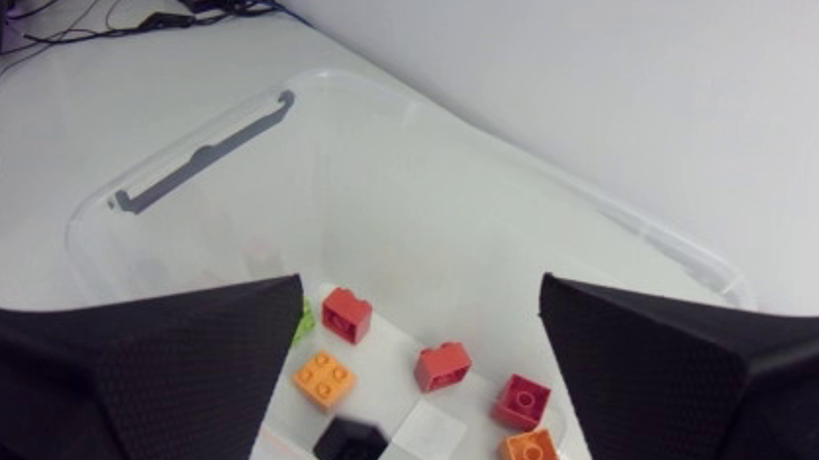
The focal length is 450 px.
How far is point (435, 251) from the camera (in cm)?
27.6
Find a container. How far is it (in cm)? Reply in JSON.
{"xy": [502, 163], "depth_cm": 22.8}
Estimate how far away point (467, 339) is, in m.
0.299
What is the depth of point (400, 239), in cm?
28.8
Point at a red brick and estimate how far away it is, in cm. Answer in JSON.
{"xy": [341, 314], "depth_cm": 29.6}
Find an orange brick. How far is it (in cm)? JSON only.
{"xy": [326, 374], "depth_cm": 26.8}
